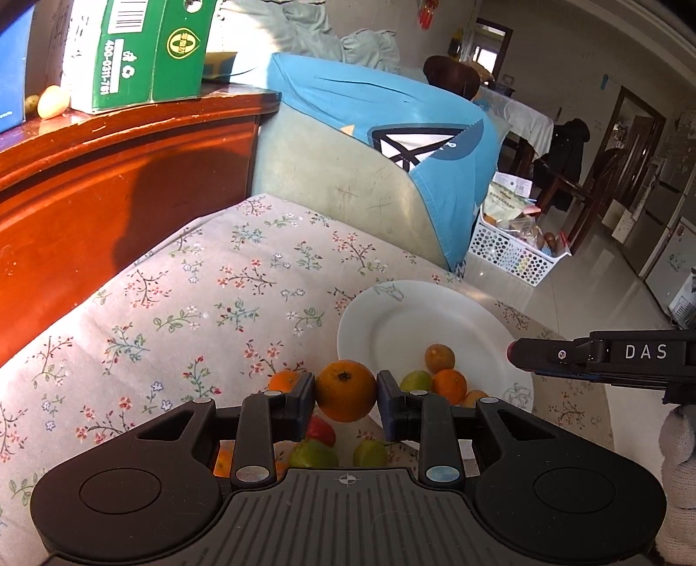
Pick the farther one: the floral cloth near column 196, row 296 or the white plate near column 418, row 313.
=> white plate
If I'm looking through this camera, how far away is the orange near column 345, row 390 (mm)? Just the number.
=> 138
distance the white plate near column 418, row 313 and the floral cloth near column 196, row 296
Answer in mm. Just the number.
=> 229
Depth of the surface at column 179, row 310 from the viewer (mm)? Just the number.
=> 277
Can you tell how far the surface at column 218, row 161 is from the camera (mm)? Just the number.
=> 367
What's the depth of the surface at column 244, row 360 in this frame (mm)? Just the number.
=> 259
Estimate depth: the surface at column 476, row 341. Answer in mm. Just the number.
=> 334
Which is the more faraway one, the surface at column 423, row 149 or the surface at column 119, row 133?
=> surface at column 423, row 149
